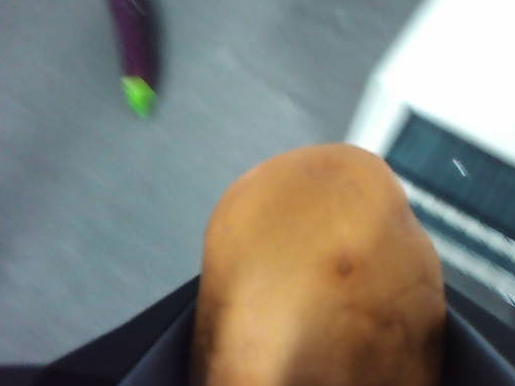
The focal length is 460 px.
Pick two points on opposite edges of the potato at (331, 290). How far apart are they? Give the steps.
Actual span: about 5.3 cm
Edges: (200, 290), (443, 290)
Span in the image = 443 - 200 = 243 px
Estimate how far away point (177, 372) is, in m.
0.101
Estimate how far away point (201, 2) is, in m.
0.544
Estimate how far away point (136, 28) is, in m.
0.484
